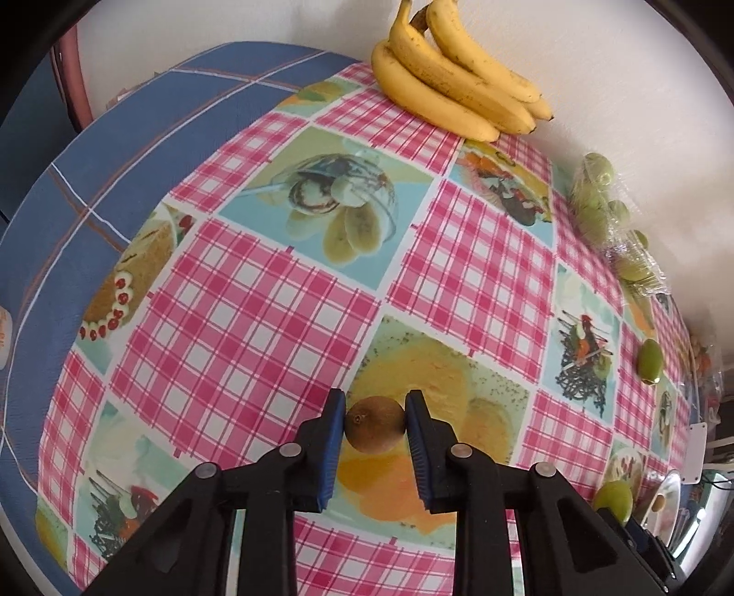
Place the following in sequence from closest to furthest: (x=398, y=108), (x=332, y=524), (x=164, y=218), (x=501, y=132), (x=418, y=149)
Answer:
(x=332, y=524) < (x=164, y=218) < (x=418, y=149) < (x=398, y=108) < (x=501, y=132)

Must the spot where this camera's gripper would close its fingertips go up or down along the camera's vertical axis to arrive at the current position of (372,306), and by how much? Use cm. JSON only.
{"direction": "up", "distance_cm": 4.4}

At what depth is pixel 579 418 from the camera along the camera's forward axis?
17.0 centimetres

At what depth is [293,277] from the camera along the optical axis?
0.495 feet

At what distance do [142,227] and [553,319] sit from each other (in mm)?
310

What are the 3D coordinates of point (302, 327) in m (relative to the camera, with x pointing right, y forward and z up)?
(-0.037, 0.144, -0.002)

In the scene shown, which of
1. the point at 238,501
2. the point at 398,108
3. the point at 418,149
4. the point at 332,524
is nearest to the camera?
the point at 238,501

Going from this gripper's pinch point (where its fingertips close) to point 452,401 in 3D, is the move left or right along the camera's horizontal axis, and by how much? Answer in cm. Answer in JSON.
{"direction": "right", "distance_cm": 4.6}

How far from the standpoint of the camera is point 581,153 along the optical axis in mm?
253

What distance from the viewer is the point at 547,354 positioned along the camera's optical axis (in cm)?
17.8

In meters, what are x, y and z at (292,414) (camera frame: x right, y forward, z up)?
(-0.039, 0.130, -0.045)

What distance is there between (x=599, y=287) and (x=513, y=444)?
0.642 ft

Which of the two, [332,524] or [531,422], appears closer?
[332,524]

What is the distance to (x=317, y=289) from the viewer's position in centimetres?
15.2

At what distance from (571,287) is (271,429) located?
10.09 inches

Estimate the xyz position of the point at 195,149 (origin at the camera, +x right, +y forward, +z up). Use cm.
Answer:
(-14.4, 16.3, 14.1)

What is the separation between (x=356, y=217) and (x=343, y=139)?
0.281 feet

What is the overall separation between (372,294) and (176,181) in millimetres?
169

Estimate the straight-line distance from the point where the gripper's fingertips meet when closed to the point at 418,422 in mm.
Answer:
43

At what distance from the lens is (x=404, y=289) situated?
0.539 ft

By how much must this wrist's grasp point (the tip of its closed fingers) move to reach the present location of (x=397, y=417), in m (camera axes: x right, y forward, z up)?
(0.010, -0.024, -0.003)

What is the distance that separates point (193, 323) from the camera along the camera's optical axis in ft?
0.427

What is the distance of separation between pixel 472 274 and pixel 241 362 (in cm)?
15.3

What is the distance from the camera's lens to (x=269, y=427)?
0.125 meters

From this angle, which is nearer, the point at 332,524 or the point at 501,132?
the point at 332,524

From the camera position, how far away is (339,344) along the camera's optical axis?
0.479 feet

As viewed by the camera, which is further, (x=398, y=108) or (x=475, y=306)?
(x=398, y=108)
